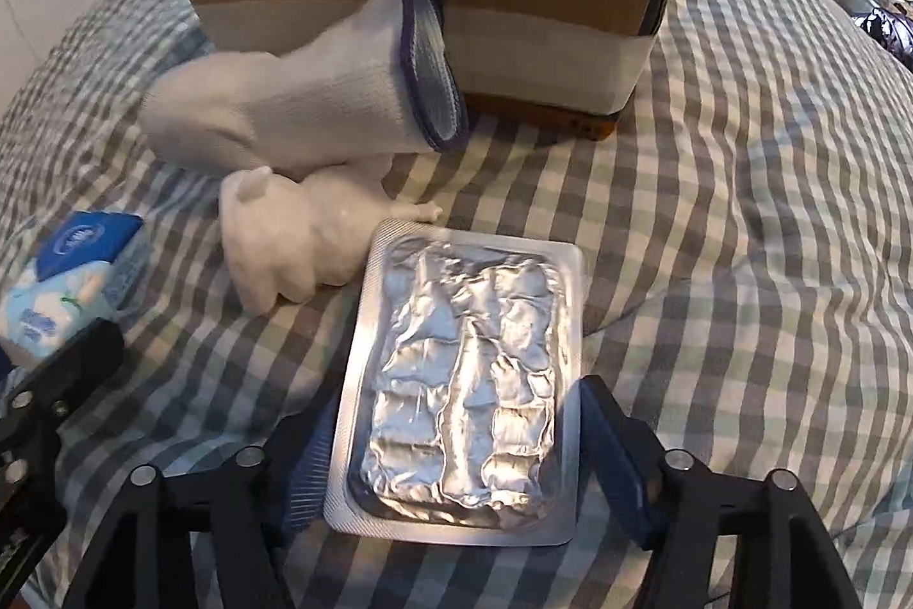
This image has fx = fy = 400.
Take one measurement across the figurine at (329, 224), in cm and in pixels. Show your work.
Actual span ≈ 3.9 cm
Edges: (314, 171), (347, 283)
Span in the image = √((347 - 314)² + (283 - 171)²) = 117 px
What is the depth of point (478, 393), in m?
0.102
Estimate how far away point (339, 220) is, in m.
0.121
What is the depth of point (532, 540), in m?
0.088
